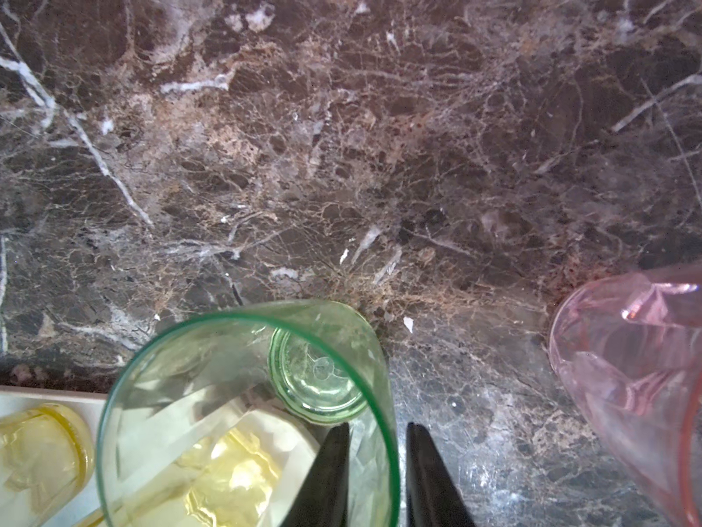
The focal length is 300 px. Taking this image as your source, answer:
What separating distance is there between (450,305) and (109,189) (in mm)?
213

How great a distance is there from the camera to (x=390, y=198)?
16.0 cm

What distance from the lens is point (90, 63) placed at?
0.19 m

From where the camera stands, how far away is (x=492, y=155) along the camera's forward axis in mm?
149

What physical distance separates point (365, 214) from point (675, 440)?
0.14 m

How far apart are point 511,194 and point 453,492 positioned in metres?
0.13

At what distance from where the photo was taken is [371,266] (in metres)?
0.16

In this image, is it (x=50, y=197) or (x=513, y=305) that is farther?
(x=50, y=197)

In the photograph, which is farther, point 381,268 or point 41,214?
point 41,214

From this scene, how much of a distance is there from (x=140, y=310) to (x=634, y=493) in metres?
0.29

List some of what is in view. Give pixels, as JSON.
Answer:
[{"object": "pink tumbler", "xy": [641, 365]}]

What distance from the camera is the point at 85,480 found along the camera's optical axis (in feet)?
0.63

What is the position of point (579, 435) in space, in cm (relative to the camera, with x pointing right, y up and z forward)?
(11.9, -8.4, 14.2)

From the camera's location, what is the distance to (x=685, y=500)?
58 millimetres

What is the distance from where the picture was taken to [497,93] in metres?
0.15

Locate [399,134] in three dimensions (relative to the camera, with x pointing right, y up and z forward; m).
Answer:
(0.026, 0.064, 0.158)

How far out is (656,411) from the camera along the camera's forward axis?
0.07 meters
